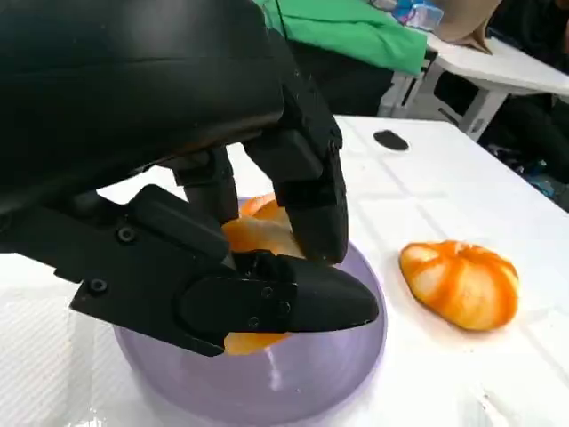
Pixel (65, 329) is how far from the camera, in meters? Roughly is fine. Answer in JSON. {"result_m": 0.23}
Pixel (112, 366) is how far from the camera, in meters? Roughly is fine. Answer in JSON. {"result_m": 0.22}
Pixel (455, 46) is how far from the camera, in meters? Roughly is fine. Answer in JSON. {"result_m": 1.01}
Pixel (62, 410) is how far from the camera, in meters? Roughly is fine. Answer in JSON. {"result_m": 0.20}
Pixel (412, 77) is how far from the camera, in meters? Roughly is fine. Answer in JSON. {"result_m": 0.78}
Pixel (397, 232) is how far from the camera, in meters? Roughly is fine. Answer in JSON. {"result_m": 0.39}
